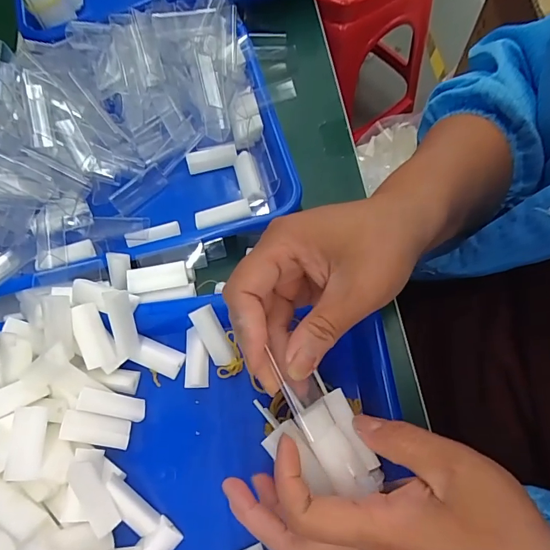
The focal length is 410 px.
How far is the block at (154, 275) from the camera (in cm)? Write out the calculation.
Endpoints: (127, 283), (187, 272)
Physical size: about 4.7 cm
Size in pixels = sqrt((187 - 127)^2 + (283 - 272)^2) = 61 px
Distance = focal length * physical size / size in pixels = 410 * 4.7 / 61 = 31.6 cm
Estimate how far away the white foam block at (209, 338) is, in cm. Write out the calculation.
Endpoints: (198, 308), (228, 365)
Physical size: about 4.8 cm
Size in pixels = sqrt((228 - 198)^2 + (365 - 308)^2) = 64 px
Distance = focal length * physical size / size in pixels = 410 * 4.8 / 64 = 30.8 cm
